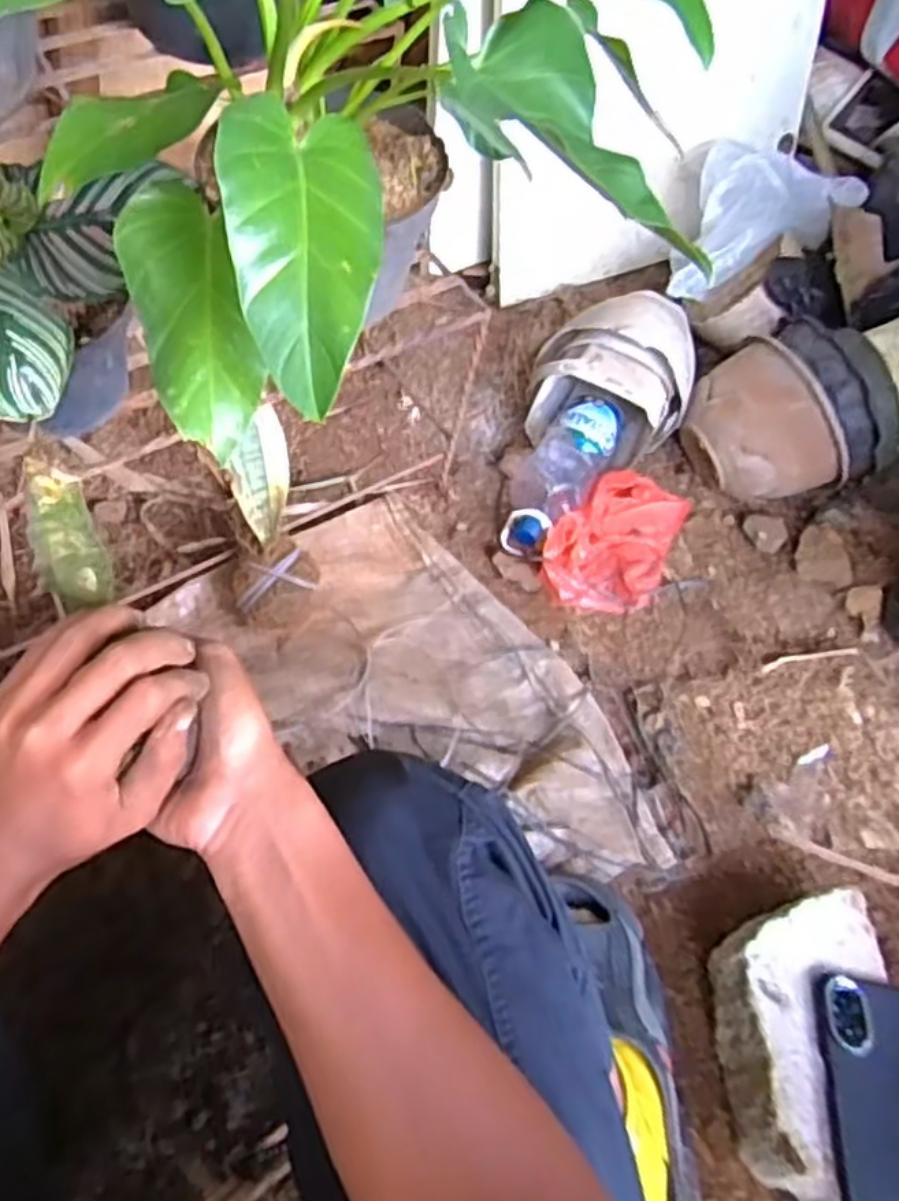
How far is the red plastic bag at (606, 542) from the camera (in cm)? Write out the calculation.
Edge pixels: (645, 476), (576, 613)
True size ≈ 18.6 cm
Size in the image = sqrt((645 - 576)^2 + (613 - 476)^2) = 153 px
Focal length ≈ 880 px
Distance from the camera = focal length * true size / size in the image = 880 * 18.6 / 153 = 107.0 cm
